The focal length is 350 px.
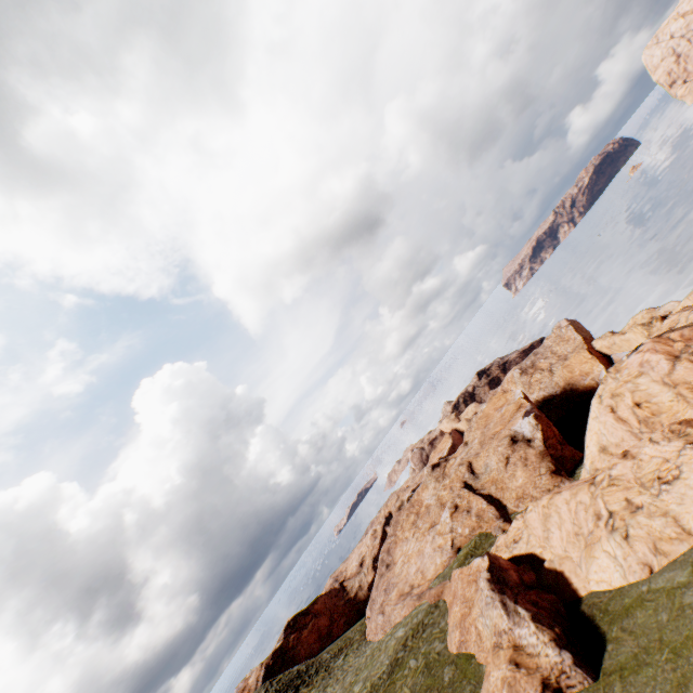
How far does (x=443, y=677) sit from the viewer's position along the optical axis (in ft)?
64.8

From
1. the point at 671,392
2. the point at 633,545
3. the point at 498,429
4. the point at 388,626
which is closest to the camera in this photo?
the point at 633,545

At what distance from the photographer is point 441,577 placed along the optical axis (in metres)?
34.0

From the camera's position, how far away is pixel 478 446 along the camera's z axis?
5203cm

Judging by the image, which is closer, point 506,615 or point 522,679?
point 522,679

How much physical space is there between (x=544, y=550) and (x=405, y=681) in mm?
12407

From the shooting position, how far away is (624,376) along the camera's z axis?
24.6m

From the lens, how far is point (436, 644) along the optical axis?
77.8ft

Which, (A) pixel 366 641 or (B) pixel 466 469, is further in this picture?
(B) pixel 466 469

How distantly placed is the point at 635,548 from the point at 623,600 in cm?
228

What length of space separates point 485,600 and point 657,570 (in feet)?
28.2

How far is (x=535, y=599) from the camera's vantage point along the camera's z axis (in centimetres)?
1852

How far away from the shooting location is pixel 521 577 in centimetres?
2177

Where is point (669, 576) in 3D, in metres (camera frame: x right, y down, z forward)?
(12.99, 9.25, 13.93)

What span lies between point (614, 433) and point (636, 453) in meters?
5.18

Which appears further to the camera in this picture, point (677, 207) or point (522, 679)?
point (677, 207)

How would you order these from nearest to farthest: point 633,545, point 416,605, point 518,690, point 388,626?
point 518,690, point 633,545, point 416,605, point 388,626

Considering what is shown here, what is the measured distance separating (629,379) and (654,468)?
9068mm

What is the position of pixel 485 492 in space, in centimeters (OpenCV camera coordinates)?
(1624, 1700, 4044)

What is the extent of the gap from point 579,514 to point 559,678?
28.7 ft

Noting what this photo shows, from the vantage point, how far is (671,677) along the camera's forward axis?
10398mm

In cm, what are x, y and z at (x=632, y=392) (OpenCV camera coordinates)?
(1919, 308, 2322)

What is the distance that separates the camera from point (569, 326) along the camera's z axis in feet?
211
